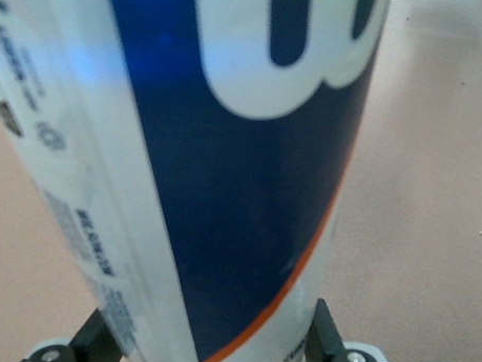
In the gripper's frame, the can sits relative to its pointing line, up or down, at 8.5 cm up.
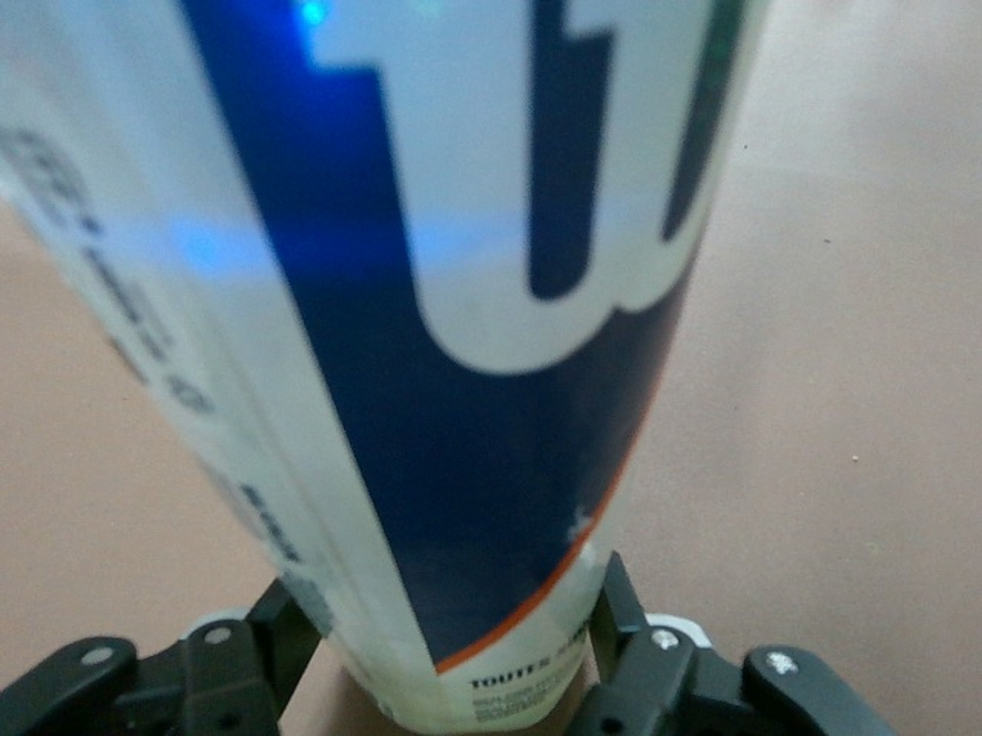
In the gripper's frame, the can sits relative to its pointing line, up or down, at 8.4 cm up.
